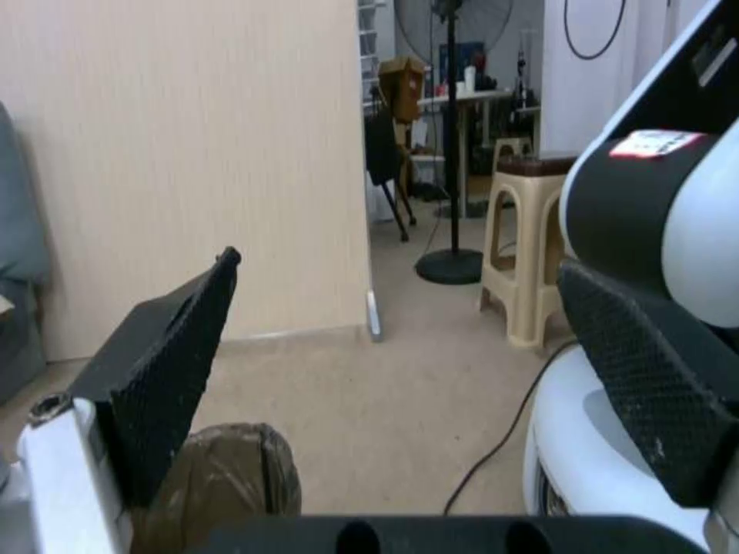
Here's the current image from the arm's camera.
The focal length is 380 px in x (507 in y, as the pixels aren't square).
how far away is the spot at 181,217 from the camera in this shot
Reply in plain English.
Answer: The camera is separated from the spot at 181,217 by 1.27 m.
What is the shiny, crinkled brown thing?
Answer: A plastic bag
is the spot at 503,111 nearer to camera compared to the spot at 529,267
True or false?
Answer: false
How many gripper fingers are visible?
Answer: There are two gripper fingers.
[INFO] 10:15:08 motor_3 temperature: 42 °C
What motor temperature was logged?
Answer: 42 °C
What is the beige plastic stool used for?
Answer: Sitting on
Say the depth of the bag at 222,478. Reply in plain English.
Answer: The bag at 222,478 is at a depth of 0.51 m.
